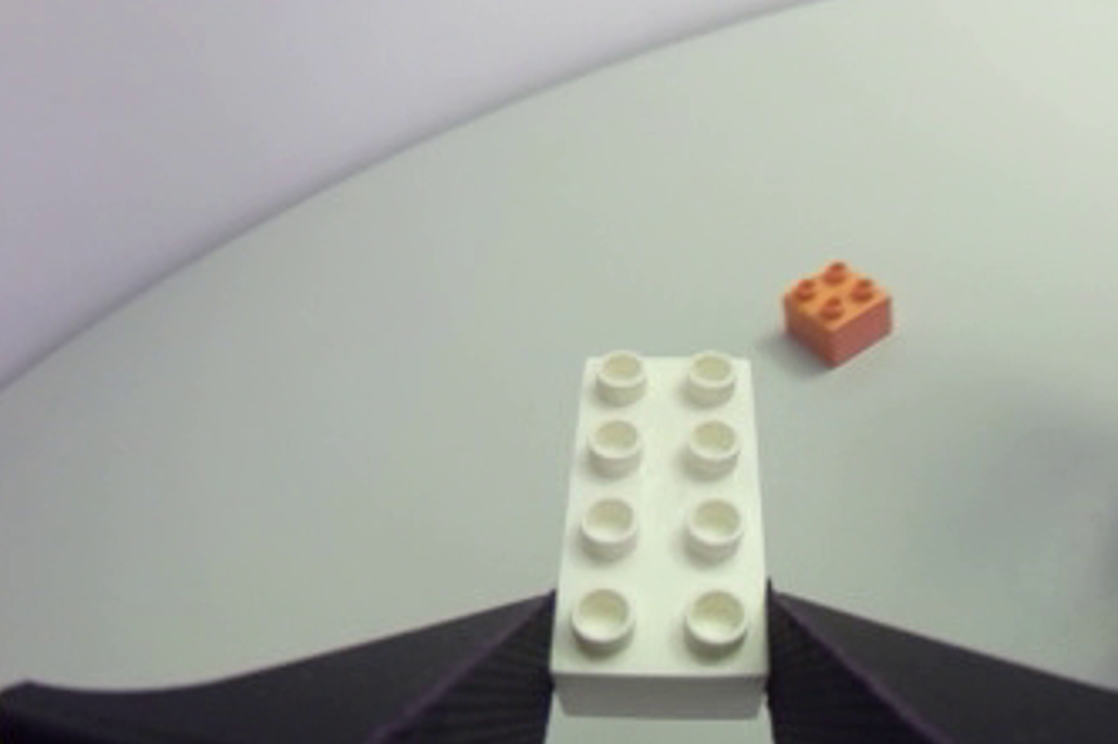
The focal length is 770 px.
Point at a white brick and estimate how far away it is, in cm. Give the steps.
Pixel: (665, 520)
Opposite edges: (566, 513), (761, 517)
Span in pixels = √((761 - 566)² + (517 - 513)²) = 195 px
True span ≈ 3.1 cm
Depth = focal length × true span / span in pixels = 770 × 3.1 / 195 = 12.2 cm
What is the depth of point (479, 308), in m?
0.373
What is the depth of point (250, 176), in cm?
54.4
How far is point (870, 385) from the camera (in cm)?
27.8
